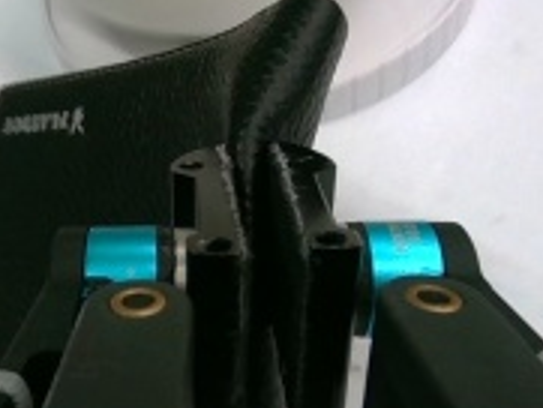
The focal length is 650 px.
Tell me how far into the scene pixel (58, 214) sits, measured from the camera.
5.6 inches
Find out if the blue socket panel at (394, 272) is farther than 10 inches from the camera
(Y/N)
I don't see a blue socket panel.
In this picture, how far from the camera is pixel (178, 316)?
2.8 inches
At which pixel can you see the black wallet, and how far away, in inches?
(130, 160), 5.4 inches
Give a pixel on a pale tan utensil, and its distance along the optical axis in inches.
I can't spot any pale tan utensil.
